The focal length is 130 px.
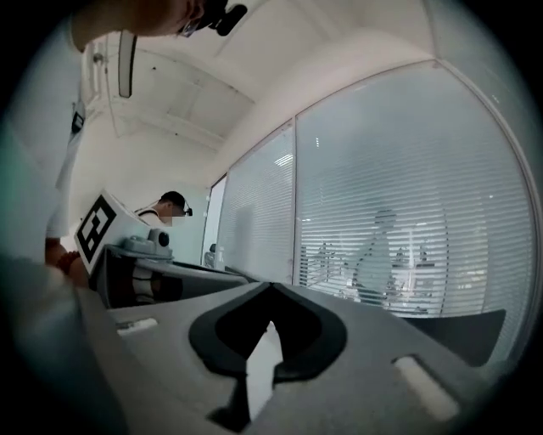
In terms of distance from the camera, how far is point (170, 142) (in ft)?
6.74

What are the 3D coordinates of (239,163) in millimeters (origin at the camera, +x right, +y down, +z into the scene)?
(-425, -688, 1550)

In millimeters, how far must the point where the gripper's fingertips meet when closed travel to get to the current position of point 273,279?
764

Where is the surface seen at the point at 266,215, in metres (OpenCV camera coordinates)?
(-0.044, -0.013, 0.951)

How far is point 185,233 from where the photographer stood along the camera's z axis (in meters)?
2.10

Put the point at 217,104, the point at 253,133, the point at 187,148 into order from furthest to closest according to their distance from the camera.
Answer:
the point at 187,148 → the point at 217,104 → the point at 253,133

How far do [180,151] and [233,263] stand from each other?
2.61 m

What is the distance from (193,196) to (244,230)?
1.82 metres

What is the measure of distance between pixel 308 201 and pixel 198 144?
3025 millimetres

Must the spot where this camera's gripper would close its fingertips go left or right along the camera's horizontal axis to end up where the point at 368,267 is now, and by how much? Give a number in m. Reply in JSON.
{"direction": "right", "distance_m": 0.383}

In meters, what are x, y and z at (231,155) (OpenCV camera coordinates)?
(-0.653, -0.962, 1.853)

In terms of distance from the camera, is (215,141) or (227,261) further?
(215,141)

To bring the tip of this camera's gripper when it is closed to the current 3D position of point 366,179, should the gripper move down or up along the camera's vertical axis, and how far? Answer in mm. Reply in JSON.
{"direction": "up", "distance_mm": 217}

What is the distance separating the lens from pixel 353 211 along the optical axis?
0.51 m

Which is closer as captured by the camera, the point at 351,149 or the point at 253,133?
the point at 351,149

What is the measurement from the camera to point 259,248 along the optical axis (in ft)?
3.11

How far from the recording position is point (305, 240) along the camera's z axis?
66.7cm

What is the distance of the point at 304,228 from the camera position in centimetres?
68.7

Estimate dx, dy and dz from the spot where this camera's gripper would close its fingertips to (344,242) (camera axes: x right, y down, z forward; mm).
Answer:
(321, 58, 404)

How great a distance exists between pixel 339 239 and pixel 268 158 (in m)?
0.90

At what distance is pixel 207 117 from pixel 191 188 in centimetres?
144.7

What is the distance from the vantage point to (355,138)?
1.746ft

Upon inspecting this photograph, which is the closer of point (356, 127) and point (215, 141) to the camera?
point (356, 127)

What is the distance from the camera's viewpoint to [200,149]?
2.49m

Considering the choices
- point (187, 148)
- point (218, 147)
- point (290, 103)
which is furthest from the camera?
point (218, 147)

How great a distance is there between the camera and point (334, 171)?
0.60 m

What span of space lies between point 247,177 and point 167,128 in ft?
8.29
